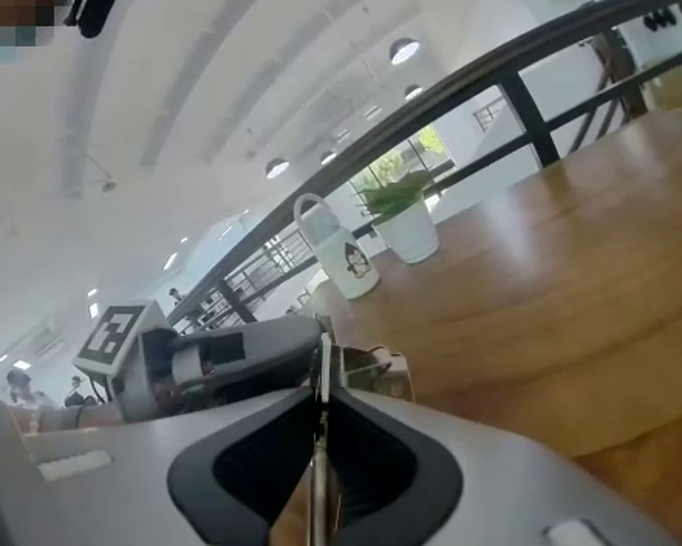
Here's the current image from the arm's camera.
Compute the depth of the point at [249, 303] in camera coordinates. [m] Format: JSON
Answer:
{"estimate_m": 1.18}
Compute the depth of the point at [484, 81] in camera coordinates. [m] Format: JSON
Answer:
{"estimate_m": 0.44}
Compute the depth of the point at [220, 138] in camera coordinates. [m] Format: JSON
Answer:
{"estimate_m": 3.95}
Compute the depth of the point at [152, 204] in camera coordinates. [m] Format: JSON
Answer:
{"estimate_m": 3.54}
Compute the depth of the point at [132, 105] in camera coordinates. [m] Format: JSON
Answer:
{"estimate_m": 1.98}
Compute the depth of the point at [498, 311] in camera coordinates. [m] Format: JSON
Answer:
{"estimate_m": 0.20}
